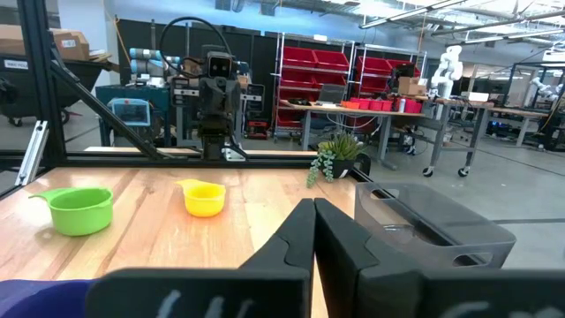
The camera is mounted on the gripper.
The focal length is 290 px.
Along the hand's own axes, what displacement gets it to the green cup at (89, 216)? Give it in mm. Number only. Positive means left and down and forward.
(283, 156, 245)
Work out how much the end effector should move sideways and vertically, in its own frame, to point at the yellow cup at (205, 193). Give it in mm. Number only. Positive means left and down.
(154, 180)
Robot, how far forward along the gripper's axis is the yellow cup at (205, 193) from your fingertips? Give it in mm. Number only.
360
